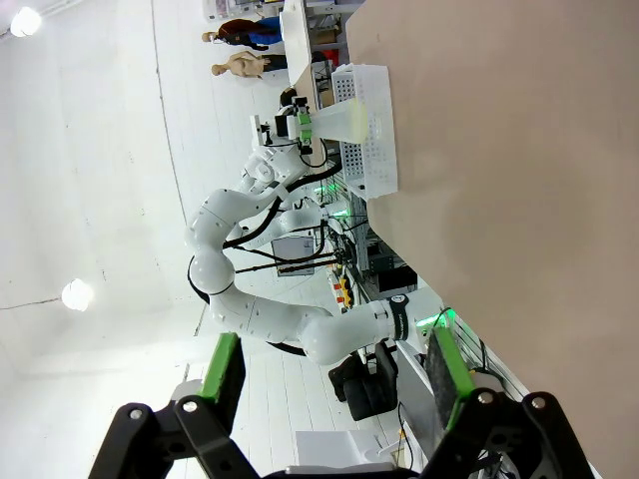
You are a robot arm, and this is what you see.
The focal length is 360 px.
Camera distance of point (506,193)? [centimetres]
Answer:
39
Which object has the greater depth, point (143,307) or the basket near (372,131)?
Answer:
point (143,307)
If you measured from the camera, would point (441,377) or point (67,130) be closer?
Answer:
point (441,377)
What's the depth to point (54,101)? [centimetres]
Answer:
335
Say how far the basket near (372,131) is from point (54,101). [centimetres]
Answer:
462
